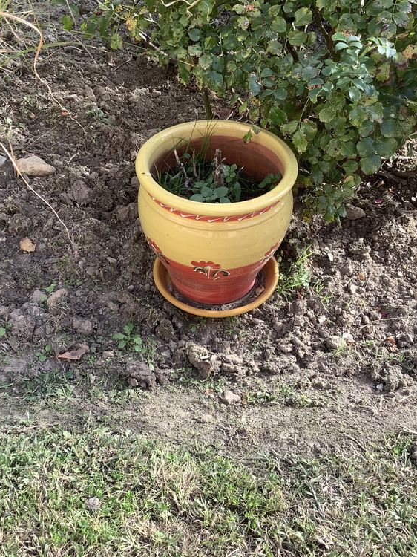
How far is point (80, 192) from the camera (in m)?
2.092
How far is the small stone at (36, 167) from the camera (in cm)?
223.6
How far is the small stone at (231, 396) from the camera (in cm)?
142.0
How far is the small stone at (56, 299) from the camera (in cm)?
164.2
